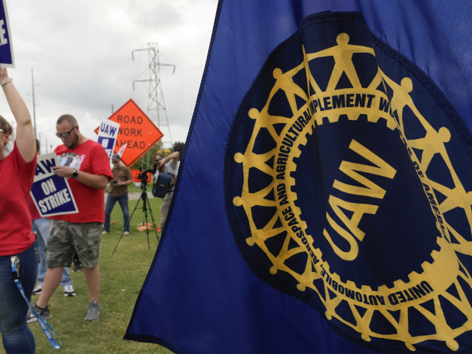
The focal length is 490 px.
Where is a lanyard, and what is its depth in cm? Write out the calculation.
Position in the image: (37, 316)
Edge pixels: (11, 257), (57, 349)
Size in the image = √((57 - 11)² + (349 - 257)²) = 103 px
Physical size ≈ 55.1 cm
Distance from the camera = focal length × physical size / size in the image = 490 × 55.1 / 103 = 262.1 cm
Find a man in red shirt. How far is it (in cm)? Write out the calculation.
Position in the image: (81, 222)
Edge pixels: (76, 120), (86, 319)
Size in the image = √((86 - 76)² + (319 - 120)²) = 199 px
Physical size ≈ 159.9 cm
Distance from the camera = focal length × physical size / size in the image = 490 × 159.9 / 199 = 393.7 cm
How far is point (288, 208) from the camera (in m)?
1.739
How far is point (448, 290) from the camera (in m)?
1.525
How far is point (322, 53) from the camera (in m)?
1.643
